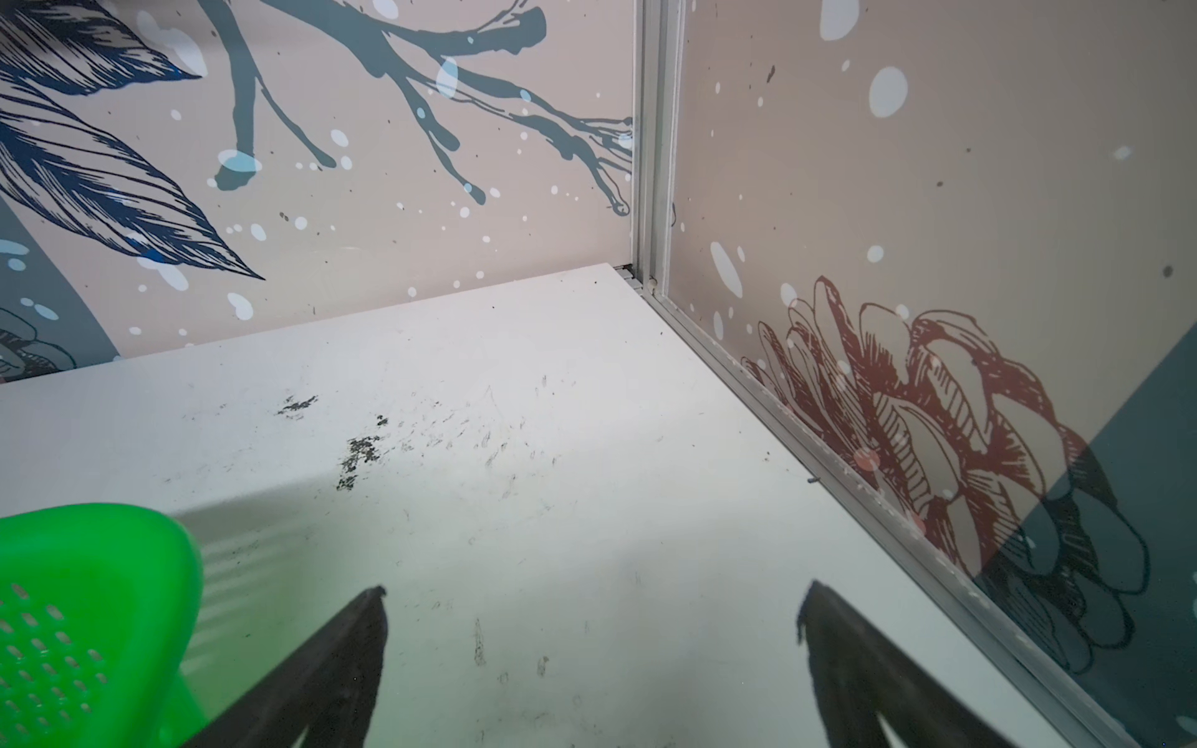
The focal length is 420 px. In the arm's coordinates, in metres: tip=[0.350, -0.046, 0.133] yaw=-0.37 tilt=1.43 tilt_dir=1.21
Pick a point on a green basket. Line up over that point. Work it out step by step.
Green basket: pixel (101, 570)
Spot straight below the gripper: below the image
Error right in the image ≈ -0.170 m
Error up in the image ≈ 0.034 m
Image right, in the arm's axes = (cos(yaw), sin(yaw)) = (cos(-0.37), sin(-0.37)) = (0.932, -0.362)
Image up, in the arm's axes = (-sin(yaw), cos(yaw)) = (0.362, 0.932)
Move = error right × image right + error up × image up = -0.170 × (0.932, -0.362) + 0.034 × (0.362, 0.932) = (-0.146, 0.093) m
New position = tip + move = (0.350, -0.046) + (-0.146, 0.093) = (0.204, 0.047) m
Distance to move = √((-0.146)² + 0.093²) = 0.173 m
Lined up to begin with (within 0.02 m)? 0.173 ≥ 0.02, so no
